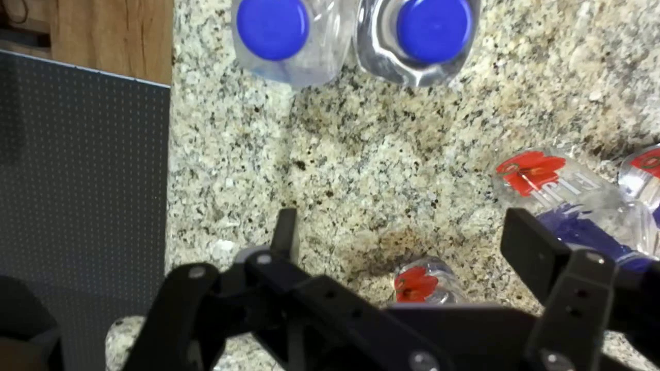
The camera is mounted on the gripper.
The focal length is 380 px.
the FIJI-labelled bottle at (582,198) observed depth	259 mm
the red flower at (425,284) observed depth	365 mm
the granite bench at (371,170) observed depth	373 mm
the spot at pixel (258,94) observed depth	348 mm
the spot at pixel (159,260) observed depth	1486 mm
